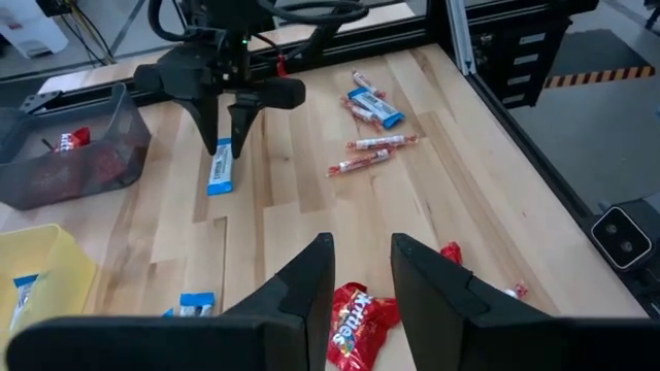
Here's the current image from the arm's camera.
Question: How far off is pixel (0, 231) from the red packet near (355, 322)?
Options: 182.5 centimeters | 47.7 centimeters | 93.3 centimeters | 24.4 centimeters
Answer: 47.7 centimeters

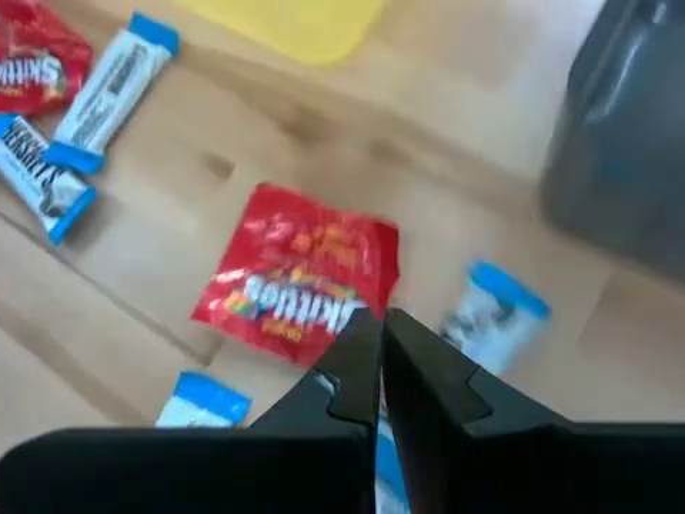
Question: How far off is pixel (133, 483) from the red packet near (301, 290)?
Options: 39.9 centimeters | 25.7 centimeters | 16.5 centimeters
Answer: 16.5 centimeters

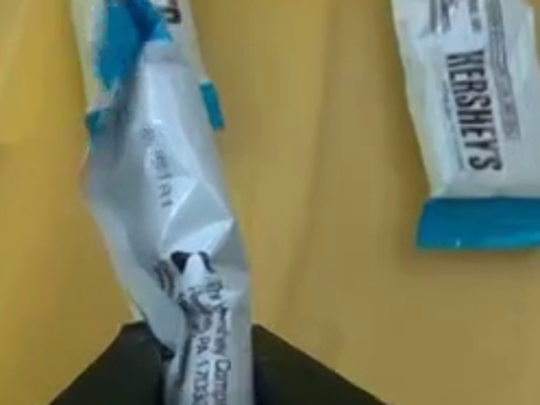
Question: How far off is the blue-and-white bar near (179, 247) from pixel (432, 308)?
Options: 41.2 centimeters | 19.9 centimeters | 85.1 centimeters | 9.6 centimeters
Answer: 9.6 centimeters

